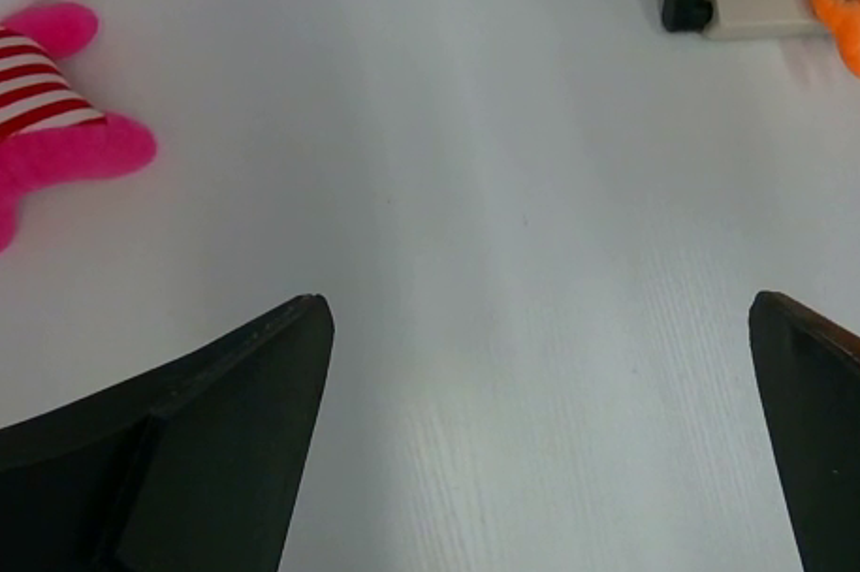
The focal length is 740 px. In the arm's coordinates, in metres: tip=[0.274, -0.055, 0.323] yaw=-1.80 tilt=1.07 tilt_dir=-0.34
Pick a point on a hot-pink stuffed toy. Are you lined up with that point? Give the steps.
Hot-pink stuffed toy: pixel (10, 132)
Spot straight below the gripper: (444, 344)
Error right in the image ≈ -0.215 m
Error up in the image ≈ 0.097 m
Image right, in the arm's axes = (cos(yaw), sin(yaw)) = (cos(-1.80), sin(-1.80)) = (-0.227, -0.974)
Image up, in the arm's axes = (-sin(yaw), cos(yaw)) = (0.974, -0.227)
Move = error right · image right + error up · image up = -0.215 · (-0.227, -0.974) + 0.097 · (0.974, -0.227) = (0.143, 0.187) m
New position = tip + move = (0.274, -0.055) + (0.143, 0.187) = (0.417, 0.132) m
Distance to move = √(0.143² + 0.187²) = 0.235 m
Lined up (within 0.02 m)? 0.235 ≥ 0.02, so no
